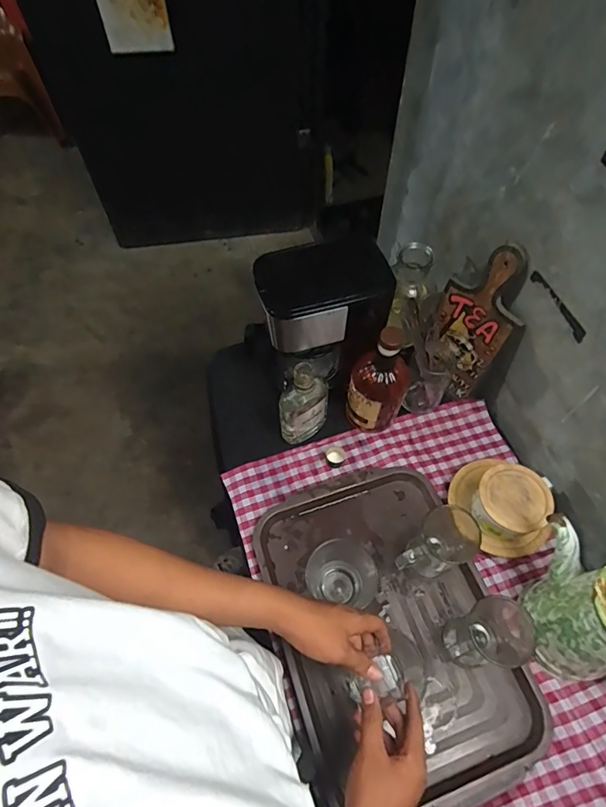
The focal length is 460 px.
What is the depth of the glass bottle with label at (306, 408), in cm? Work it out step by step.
Edges: (303, 361), (298, 444)
Real size ≈ 13.9 cm
Size in the image = √((303 − 298)² + (444 − 361)²) = 83 px
Distance = focal length × real size / size in the image = 460 × 13.9 / 83 = 77.0 cm
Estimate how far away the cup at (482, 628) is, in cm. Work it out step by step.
Edges: (441, 632), (535, 632)
Real size ≈ 12.4 cm
Size in the image = 535 − 441 = 94 px
Distance = focal length × real size / size in the image = 460 × 12.4 / 94 = 60.7 cm
